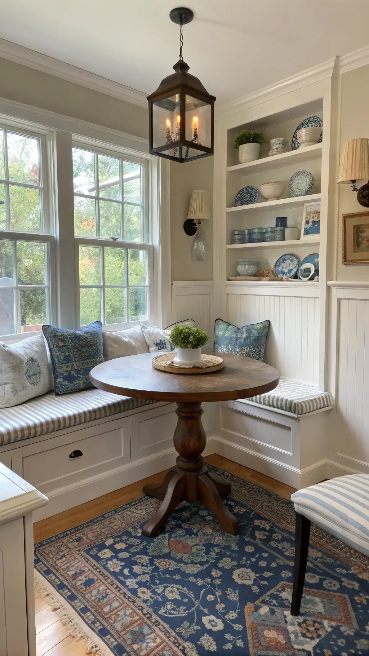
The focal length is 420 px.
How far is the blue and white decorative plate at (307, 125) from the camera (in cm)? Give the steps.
Edge pixels: (319, 117), (292, 149)
True span ≈ 30.3 cm
Span in pixels = √((319 − 292)² + (149 − 117)²) = 42 px
Distance = focal length × true span / span in pixels = 420 × 30.3 / 42 = 303.0 cm
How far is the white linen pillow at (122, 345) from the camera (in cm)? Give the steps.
Edge pixels: (102, 346), (144, 338)
True span ≈ 29.7 cm
Span in pixels = √((144 − 102)² + (346 − 338)²) = 43 px
Distance = focal length × true span / span in pixels = 420 × 29.7 / 43 = 290.1 cm
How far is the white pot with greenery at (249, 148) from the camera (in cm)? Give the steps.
Edge pixels: (246, 129), (246, 162)
True span ≈ 25.3 cm
Span in pixels = 162 − 129 = 33 px
Distance = focal length × true span / span in pixels = 420 × 25.3 / 33 = 322.0 cm
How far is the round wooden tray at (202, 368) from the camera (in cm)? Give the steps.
Edge pixels: (152, 361), (222, 366)
True span ≈ 37.4 cm
Span in pixels = √((222 − 152)² + (366 − 361)²) = 70 px
Distance = focal length × true span / span in pixels = 420 × 37.4 / 70 = 224.4 cm
